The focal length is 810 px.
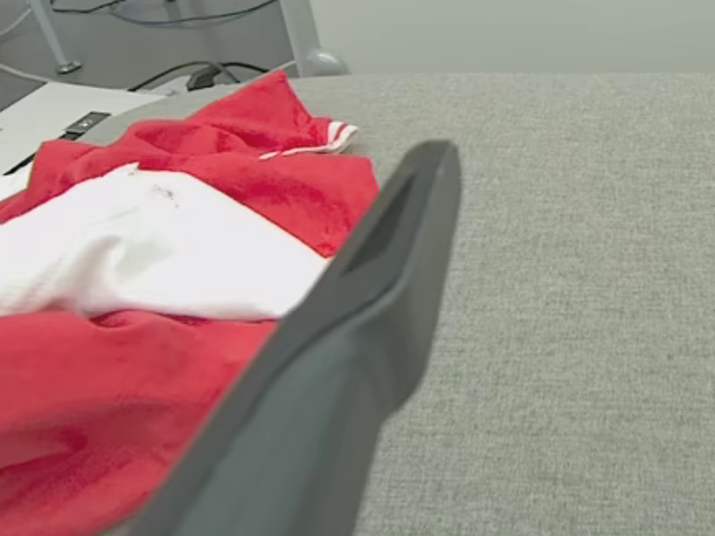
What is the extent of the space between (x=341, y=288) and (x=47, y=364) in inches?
7.84

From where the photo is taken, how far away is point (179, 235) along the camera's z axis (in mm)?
319

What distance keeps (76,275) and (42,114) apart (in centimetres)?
72.7

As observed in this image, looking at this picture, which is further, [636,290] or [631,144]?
[631,144]

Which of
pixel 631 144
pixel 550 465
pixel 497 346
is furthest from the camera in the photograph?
pixel 631 144

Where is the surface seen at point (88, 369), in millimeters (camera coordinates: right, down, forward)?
(-74, 27, 267)

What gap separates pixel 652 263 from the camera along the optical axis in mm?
308

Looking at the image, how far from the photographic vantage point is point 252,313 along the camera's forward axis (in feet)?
1.016

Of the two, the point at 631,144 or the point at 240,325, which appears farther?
the point at 631,144

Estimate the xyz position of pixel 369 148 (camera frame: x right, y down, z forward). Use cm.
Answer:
(0.6, -6.1, 42.3)

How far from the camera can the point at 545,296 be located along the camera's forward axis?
0.310 m

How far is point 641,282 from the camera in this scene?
30.4 centimetres

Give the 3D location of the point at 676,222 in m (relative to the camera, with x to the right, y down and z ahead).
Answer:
(0.131, -0.016, 0.322)

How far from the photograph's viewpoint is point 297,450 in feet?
0.241

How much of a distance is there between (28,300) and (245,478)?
229 millimetres

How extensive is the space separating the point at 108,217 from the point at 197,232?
30mm

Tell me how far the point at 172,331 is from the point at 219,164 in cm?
9.4

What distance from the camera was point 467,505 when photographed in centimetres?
26.0

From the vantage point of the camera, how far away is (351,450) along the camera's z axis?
3.11 inches

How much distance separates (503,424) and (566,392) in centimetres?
2.3

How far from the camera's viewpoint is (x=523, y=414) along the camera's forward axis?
0.276 metres

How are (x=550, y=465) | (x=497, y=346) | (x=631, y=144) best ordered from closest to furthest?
(x=550, y=465)
(x=497, y=346)
(x=631, y=144)
